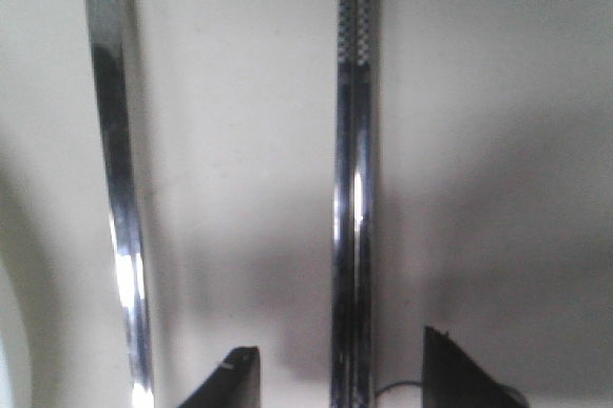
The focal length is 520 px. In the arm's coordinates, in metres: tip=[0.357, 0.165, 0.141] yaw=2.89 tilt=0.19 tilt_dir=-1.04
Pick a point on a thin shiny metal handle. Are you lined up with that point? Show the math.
Thin shiny metal handle: at (120, 158)
Where the gripper would land: (356, 345)
Error right in the picture ~ -0.054 m
Error up in the picture ~ 0.050 m
Picture right, in the arm's axes = (cos(yaw), sin(yaw)) = (cos(2.89), sin(2.89)) = (-0.969, 0.249)
Picture up, in the arm's axes = (-sin(yaw), cos(yaw)) = (-0.249, -0.969)
Move = error right * picture right + error up * picture up = -0.054 * (-0.969, 0.249) + 0.050 * (-0.249, -0.969) = (0.040, -0.062) m
Target = tip + move = (0.357, 0.165) + (0.040, -0.062) = (0.397, 0.103) m
Length of the move = sqrt(0.040**2 + (-0.062)**2) = 0.074 m
Lined up (within 0.02 m)? 0.074 >= 0.02, so no
